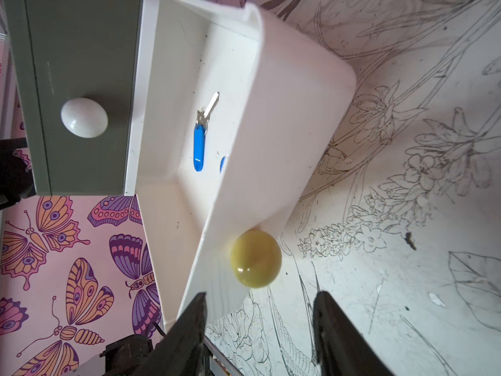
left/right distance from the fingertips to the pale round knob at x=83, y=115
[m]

Estimate: 0.137 m left.

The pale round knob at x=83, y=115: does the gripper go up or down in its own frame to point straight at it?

The gripper should go up.

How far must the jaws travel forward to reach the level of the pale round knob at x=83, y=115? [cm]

Roughly 10.2 cm ahead of the tips.

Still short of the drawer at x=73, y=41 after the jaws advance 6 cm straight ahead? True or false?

true

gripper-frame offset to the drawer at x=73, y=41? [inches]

It's 5.2 in left, 4.2 in up and 4.3 in forward.

